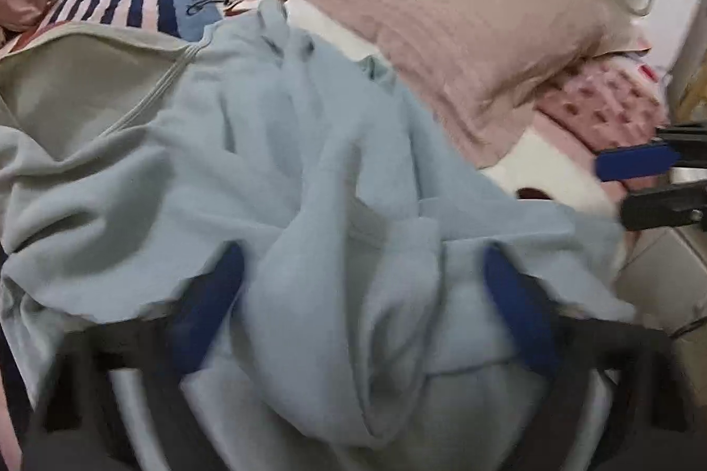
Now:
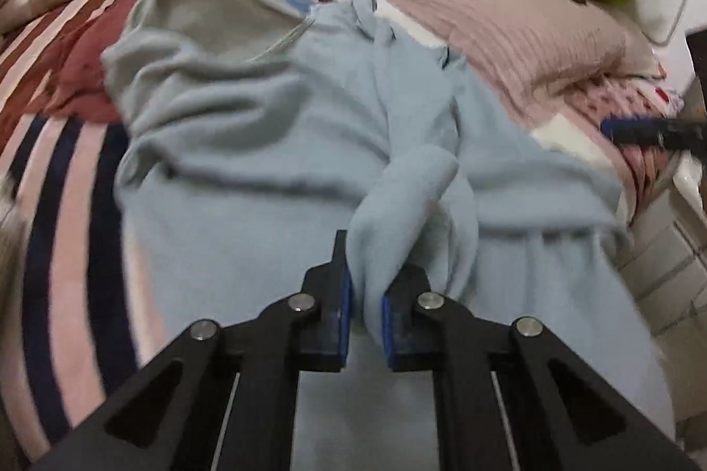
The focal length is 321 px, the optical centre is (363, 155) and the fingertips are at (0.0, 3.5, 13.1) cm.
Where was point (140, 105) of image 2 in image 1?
[1, 219]
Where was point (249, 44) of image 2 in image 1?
[117, 103]
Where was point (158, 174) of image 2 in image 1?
[27, 307]
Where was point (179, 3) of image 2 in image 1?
[30, 75]
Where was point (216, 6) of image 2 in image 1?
[75, 65]
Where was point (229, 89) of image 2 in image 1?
[64, 197]
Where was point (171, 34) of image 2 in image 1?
[10, 130]
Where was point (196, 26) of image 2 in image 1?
[48, 101]
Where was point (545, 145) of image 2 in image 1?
[512, 190]
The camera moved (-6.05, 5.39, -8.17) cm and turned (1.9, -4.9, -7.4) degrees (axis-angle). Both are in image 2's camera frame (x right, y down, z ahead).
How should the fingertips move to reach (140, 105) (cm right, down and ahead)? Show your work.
In image 1: (1, 219)
Lens distortion: too large to triangulate
Depth by eye ≈ 19.7 cm
Right of the camera ≈ -16.8 cm
Down from the camera ≈ -3.8 cm
From the fingertips = (right, down, depth) - fingertips = (-16.8, -3.8, 19.7) - (0.0, 3.5, 13.1) = (-16.8, -7.3, 6.6) cm
Would closing now pinch that exact spot? no
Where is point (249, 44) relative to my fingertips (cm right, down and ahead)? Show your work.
In image 1: (117, 103)
Lens distortion: too large to triangulate
Depth by eye ≈ 29.4 cm
Right of the camera ≈ -11.4 cm
Down from the camera ≈ -11.1 cm
From the fingertips = (right, down, depth) - fingertips = (-11.4, -11.1, 29.4) - (0.0, 3.5, 13.1) = (-11.4, -14.6, 16.3) cm
Would closing now pinch that exact spot? no
